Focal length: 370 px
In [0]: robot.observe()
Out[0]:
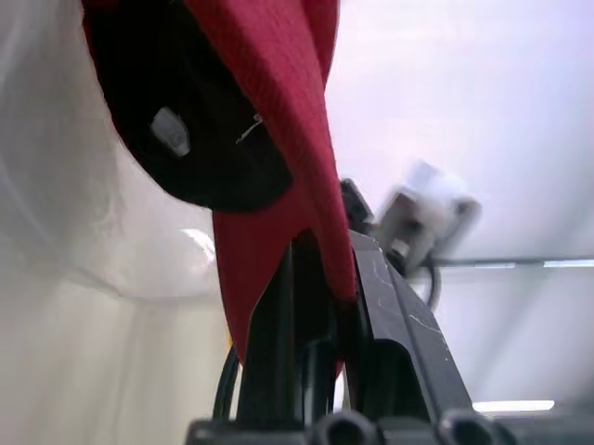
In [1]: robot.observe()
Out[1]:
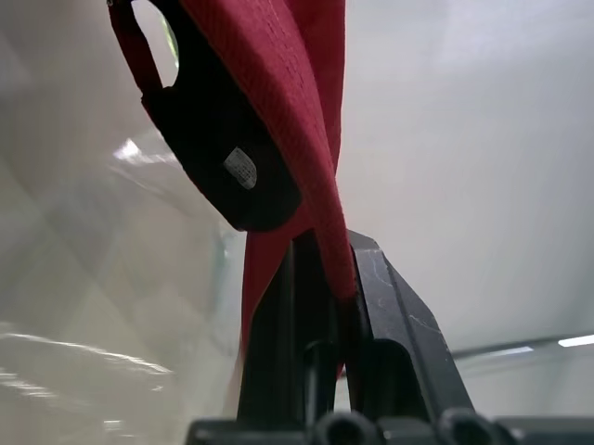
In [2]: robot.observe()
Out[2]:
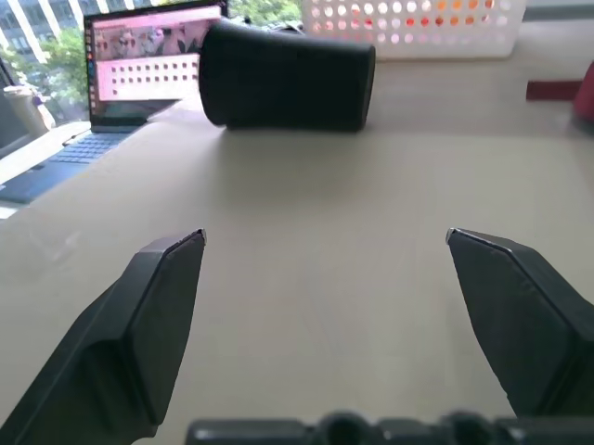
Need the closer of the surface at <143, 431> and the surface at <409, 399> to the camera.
the surface at <143, 431>

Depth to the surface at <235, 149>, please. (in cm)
27.2 centimeters

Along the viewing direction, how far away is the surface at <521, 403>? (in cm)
7.0 centimeters

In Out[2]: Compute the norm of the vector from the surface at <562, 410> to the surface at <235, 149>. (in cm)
24.5 centimeters

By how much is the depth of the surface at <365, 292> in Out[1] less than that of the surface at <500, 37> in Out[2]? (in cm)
26.5 centimeters

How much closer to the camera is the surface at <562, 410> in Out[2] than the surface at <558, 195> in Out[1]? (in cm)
72.4 centimeters

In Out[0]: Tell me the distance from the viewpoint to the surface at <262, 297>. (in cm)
6.7 centimeters

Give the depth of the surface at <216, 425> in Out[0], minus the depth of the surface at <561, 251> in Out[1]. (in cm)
-76.0 centimeters

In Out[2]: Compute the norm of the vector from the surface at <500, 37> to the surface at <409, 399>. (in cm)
35.5 centimeters

